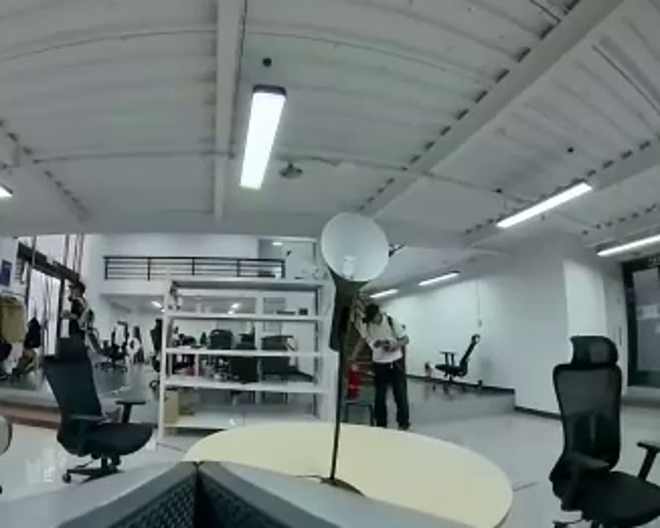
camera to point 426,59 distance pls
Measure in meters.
2.108

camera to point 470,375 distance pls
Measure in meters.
6.087

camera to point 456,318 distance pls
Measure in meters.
6.240

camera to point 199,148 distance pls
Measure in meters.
2.790

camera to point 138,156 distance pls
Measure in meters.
2.684

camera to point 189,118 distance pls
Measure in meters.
2.348

